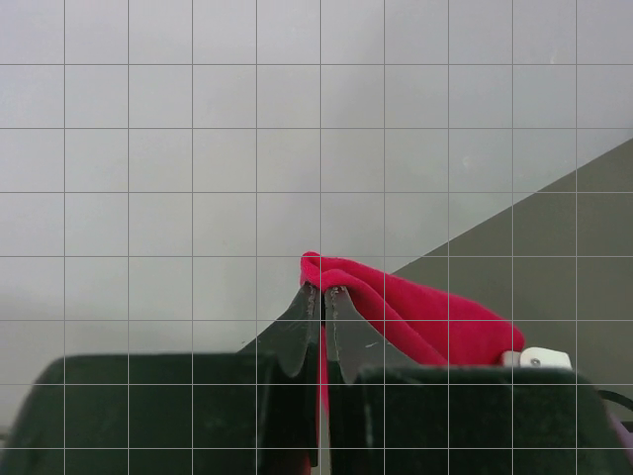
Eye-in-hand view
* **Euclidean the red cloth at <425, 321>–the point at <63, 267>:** 40.2 cm
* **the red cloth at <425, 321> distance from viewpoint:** 18.7 cm
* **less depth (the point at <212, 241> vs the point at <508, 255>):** the point at <212, 241>
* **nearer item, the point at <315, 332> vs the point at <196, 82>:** the point at <315, 332>
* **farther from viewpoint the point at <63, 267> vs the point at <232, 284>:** the point at <232, 284>
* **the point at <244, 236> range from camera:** 48.6 cm
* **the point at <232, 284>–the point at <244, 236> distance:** 8.9 cm
